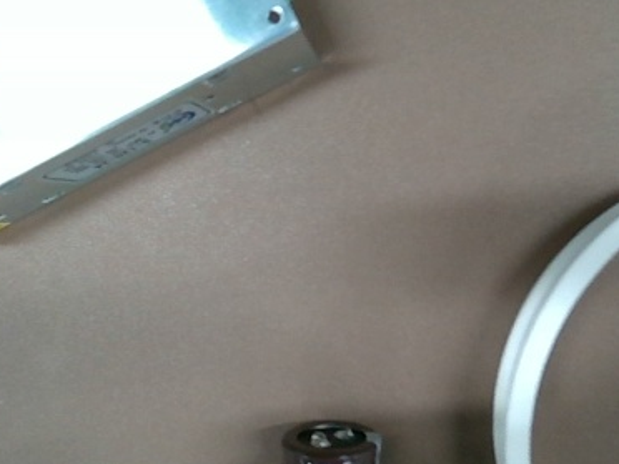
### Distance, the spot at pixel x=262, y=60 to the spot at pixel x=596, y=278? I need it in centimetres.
12.0 cm

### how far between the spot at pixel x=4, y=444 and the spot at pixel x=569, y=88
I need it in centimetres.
21.9 cm

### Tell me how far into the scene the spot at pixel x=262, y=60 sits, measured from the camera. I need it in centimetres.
17.8 cm

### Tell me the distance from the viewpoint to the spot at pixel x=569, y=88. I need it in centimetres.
19.4 cm

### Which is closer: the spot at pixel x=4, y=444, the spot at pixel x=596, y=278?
the spot at pixel x=596, y=278

